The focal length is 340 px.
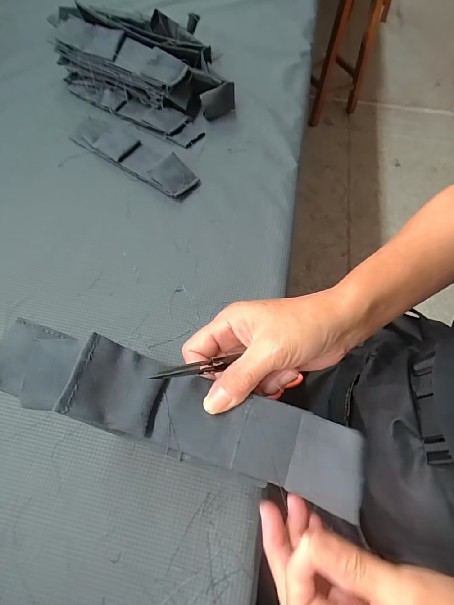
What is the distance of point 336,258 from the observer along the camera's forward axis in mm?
1298

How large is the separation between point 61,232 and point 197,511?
1.159 ft

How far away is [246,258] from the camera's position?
1.293 ft

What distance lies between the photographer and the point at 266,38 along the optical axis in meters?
0.695

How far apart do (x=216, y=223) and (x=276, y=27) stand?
0.577 m

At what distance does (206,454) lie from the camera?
0.650ft

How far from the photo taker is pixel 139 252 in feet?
1.287

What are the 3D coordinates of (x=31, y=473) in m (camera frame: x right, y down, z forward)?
(-0.164, 0.143, 0.282)

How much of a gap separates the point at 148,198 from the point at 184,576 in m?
0.394

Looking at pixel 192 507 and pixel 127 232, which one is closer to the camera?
pixel 192 507

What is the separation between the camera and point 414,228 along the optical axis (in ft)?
0.890

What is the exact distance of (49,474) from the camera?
0.283m

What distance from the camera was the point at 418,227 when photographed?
271mm

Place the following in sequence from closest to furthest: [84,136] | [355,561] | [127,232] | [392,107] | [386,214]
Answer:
1. [355,561]
2. [127,232]
3. [84,136]
4. [386,214]
5. [392,107]

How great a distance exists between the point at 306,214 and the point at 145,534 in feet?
4.747

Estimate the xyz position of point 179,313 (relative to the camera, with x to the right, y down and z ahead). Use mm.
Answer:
(-50, 11, 356)

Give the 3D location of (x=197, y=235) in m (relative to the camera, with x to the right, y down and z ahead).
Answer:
(-0.036, -0.081, 0.407)

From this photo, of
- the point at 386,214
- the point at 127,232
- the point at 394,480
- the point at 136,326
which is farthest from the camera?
the point at 386,214

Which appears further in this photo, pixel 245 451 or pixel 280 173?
pixel 280 173

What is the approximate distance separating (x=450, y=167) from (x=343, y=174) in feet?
1.653

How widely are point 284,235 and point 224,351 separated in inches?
8.74

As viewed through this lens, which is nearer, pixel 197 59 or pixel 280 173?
pixel 280 173

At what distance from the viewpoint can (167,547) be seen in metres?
0.260
